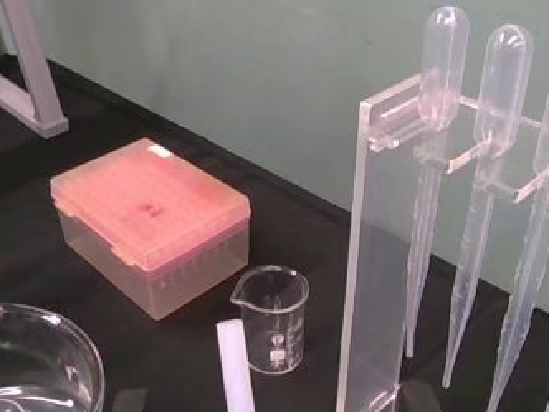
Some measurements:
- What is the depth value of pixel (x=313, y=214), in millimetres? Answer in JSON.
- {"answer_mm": 495}
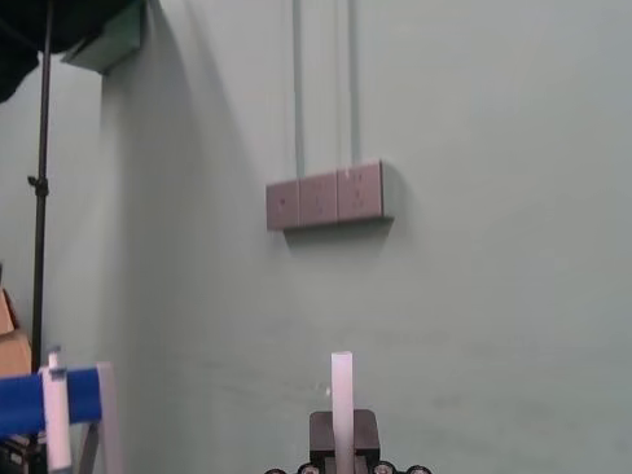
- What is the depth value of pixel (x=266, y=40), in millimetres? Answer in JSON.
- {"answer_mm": 1040}
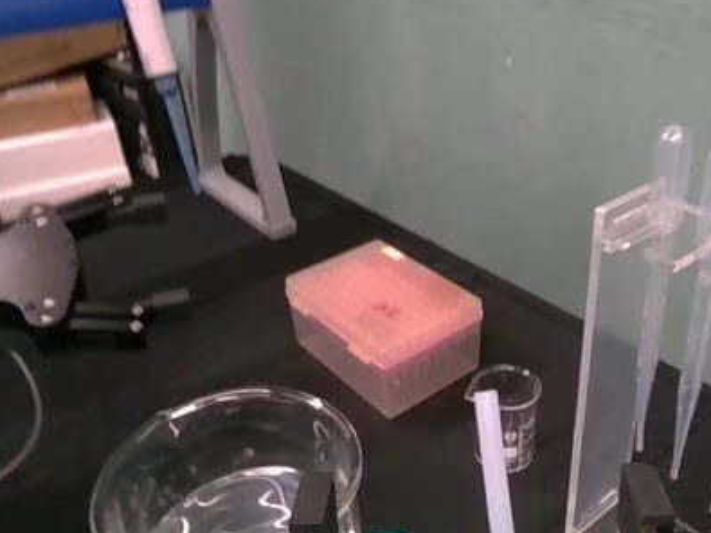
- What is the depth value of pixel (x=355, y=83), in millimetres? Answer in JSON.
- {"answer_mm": 1138}
